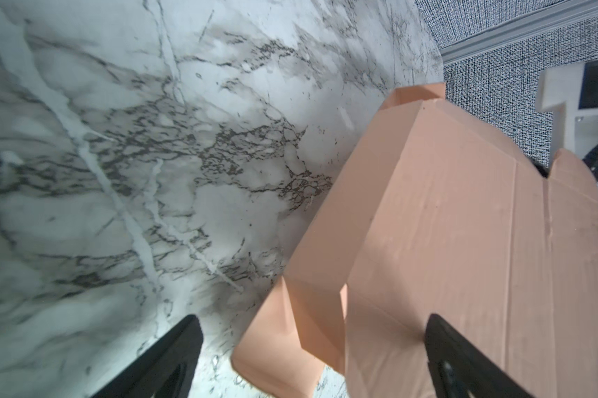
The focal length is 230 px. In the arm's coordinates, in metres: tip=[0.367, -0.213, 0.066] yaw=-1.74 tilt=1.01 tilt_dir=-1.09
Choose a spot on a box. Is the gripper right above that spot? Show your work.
Box: pixel (454, 234)
Going straight down, the gripper lands at: (229, 294)
Error right in the image ≈ 0.065 m
Error up in the image ≈ 0.032 m
Image right, in the arm's axes = (cos(yaw), sin(yaw)) = (cos(-1.74), sin(-1.74)) = (-0.168, -0.986)
Image up, in the arm's axes = (-sin(yaw), cos(yaw)) = (0.986, -0.168)
Move = error right × image right + error up × image up = 0.065 × (-0.168, -0.986) + 0.032 × (0.986, -0.168) = (0.021, -0.069) m
New position = tip + move = (0.367, -0.213) + (0.021, -0.069) = (0.388, -0.282) m
Length of the move = √(0.021² + (-0.069)²) = 0.072 m
Lined up (within 0.02 m)? 0.072 ≥ 0.02, so no
